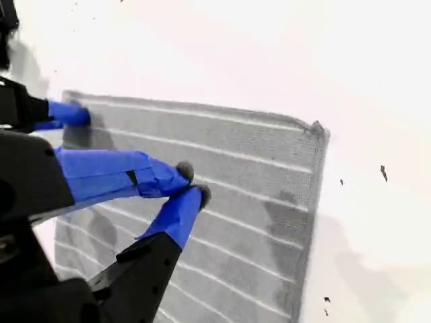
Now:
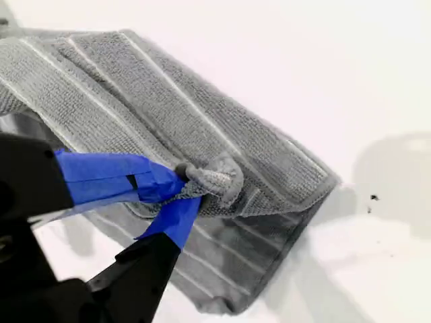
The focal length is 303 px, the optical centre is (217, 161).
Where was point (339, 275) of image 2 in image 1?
out of view
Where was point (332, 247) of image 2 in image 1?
out of view
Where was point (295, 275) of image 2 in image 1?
out of view
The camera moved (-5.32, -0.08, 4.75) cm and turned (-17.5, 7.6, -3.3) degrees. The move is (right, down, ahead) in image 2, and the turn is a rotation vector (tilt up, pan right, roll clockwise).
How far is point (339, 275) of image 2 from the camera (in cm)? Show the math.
In image 1: out of view, so can't triangulate
Depth by eye ~ 19.0 cm
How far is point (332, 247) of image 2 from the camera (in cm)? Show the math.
In image 1: out of view, so can't triangulate
Depth by eye ~ 18.8 cm
